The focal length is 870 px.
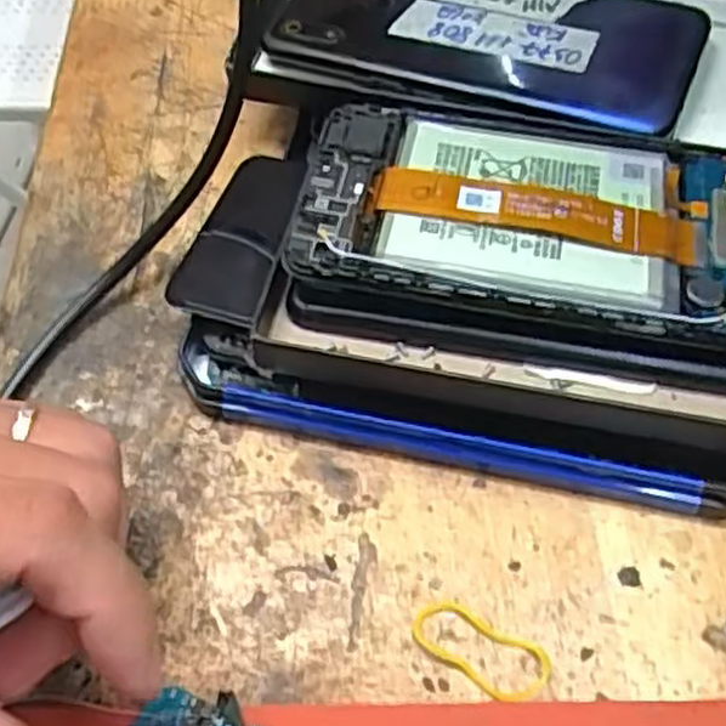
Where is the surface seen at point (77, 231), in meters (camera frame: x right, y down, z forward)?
(-0.105, -0.048, 0.315)

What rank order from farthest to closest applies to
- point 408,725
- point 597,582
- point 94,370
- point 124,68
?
point 124,68, point 94,370, point 597,582, point 408,725

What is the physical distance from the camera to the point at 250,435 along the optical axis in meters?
0.268

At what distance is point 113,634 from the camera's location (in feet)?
0.593

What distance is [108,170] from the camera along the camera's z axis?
0.331 meters

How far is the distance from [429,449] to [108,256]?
0.448ft

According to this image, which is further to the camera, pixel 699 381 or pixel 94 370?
pixel 94 370

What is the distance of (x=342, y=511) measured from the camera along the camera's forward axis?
0.835 feet

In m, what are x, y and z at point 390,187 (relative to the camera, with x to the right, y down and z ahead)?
(0.008, -0.053, 0.261)

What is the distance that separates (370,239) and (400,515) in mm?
80

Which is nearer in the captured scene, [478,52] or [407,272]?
[407,272]

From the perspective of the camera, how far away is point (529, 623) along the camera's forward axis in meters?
0.235

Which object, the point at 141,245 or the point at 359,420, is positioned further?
the point at 141,245

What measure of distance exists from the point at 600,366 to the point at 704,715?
9.0cm

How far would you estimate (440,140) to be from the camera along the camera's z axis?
273 mm

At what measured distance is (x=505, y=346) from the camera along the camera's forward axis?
25.0 cm

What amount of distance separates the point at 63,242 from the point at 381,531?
159 millimetres

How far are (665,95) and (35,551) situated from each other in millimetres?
235

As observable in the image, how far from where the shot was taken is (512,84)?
0.978 ft

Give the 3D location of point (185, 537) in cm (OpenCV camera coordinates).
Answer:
(-5.1, 4.9, 25.2)

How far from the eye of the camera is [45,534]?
17.4cm

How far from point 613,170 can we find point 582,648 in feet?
0.448

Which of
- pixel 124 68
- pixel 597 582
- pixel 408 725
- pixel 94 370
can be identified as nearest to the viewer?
pixel 408 725
